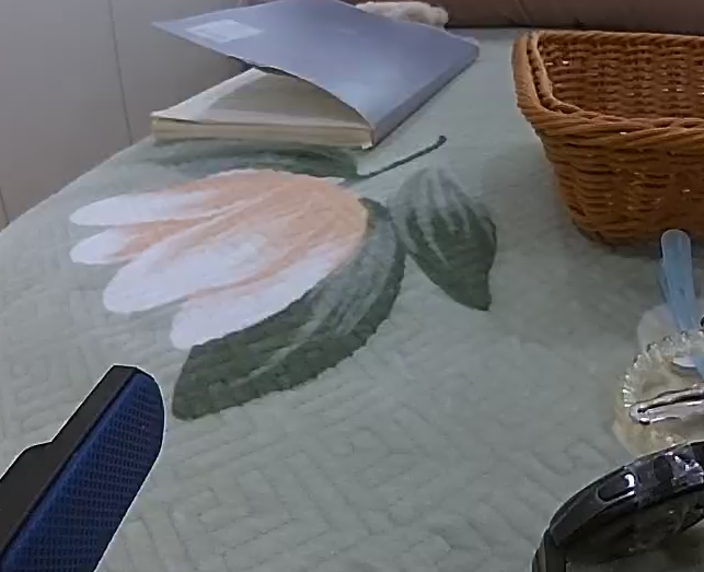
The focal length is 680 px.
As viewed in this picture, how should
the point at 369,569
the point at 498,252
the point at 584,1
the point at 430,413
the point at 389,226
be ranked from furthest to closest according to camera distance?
the point at 584,1, the point at 389,226, the point at 498,252, the point at 430,413, the point at 369,569

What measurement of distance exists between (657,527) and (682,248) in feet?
0.46

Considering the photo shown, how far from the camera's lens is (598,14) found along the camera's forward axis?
26.98 inches

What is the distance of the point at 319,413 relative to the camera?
0.703ft

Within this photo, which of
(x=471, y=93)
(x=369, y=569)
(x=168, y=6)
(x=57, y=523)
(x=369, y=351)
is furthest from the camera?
(x=168, y=6)

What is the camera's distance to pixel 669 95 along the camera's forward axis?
36.8 centimetres

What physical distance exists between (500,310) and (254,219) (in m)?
0.14

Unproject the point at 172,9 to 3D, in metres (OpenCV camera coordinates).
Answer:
(-0.458, -0.655, 1.519)

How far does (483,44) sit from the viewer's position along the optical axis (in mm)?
659

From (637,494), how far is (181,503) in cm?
12.3

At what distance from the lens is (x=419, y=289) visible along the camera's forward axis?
271 millimetres

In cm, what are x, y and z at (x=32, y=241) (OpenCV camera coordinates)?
(-17.4, -1.8, 33.8)

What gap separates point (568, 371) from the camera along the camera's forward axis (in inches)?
8.52

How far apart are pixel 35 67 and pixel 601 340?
122.4 centimetres

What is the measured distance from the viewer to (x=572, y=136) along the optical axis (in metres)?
0.24

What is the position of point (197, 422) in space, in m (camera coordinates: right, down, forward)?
(-0.050, 0.045, 0.213)

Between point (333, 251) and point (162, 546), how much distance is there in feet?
0.54

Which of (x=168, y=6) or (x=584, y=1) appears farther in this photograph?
(x=168, y=6)

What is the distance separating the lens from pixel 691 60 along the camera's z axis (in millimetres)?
362

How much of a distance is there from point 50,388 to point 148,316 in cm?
5.3

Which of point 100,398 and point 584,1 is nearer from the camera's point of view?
point 100,398

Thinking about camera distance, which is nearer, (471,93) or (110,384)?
(110,384)

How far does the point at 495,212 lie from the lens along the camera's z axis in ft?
1.04
